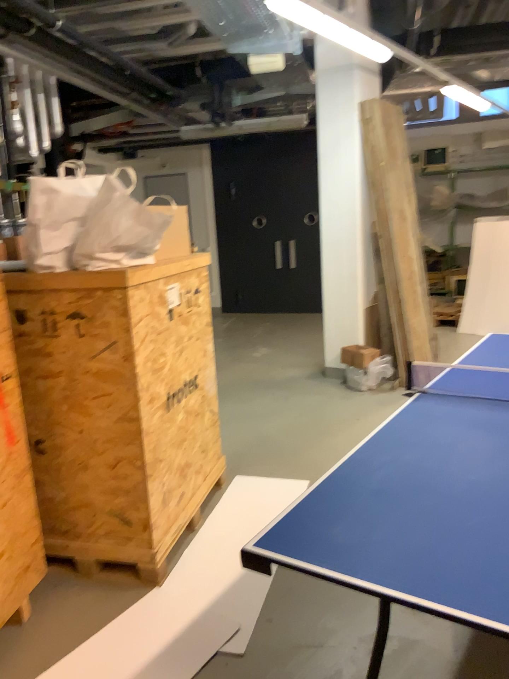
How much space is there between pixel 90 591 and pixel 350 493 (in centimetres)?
145

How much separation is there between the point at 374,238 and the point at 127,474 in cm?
332

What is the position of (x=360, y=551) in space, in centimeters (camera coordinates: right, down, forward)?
(26, 52, 134)

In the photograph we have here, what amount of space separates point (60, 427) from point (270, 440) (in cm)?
191

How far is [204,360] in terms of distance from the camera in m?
3.11

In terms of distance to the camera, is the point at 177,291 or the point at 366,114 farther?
the point at 366,114

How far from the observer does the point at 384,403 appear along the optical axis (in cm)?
457

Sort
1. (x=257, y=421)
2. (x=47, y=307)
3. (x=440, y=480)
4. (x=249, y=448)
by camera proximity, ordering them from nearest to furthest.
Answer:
(x=440, y=480) < (x=47, y=307) < (x=249, y=448) < (x=257, y=421)

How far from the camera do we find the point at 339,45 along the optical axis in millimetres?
3715

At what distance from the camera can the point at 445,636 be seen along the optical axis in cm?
205

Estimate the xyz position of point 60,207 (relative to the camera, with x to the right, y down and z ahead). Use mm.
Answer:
(-762, -496, 2240)

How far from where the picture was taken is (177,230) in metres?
2.82

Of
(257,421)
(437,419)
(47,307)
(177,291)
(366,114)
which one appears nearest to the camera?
(437,419)

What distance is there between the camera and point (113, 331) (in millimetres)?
2287

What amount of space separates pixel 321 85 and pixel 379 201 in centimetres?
116

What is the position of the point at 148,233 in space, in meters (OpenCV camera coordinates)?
(-0.41, -0.39, 2.23)

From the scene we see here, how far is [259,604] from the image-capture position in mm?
2275

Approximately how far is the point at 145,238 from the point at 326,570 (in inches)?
56.6

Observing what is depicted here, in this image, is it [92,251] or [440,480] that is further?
[92,251]

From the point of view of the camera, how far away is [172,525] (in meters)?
2.76

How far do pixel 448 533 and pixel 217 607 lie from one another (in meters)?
1.25

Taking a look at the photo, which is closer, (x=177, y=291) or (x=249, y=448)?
(x=177, y=291)

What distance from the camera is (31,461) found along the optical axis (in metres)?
2.51
